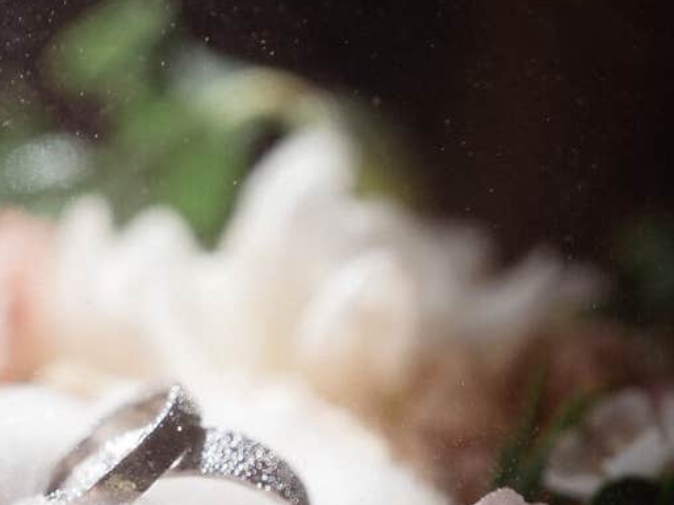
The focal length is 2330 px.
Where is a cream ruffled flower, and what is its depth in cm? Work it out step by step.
Location: (292, 288)
Edges: (45, 288), (589, 288)
Size in pixels = 589 − 45 = 544 px
Real size ≈ 7.0 cm
Depth = focal length × real size / size in pixels = 2330 × 7.0 / 544 = 30.0 cm
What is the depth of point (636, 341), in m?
0.297
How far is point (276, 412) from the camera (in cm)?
28.9
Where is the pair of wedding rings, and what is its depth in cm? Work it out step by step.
Location: (166, 453)
Edges: (66, 453), (291, 466)
Size in pixels = √((291 − 66)² + (466 − 453)²) = 225 px
Real size ≈ 2.5 cm
Depth = focal length × real size / size in pixels = 2330 × 2.5 / 225 = 25.9 cm
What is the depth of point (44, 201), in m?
0.291
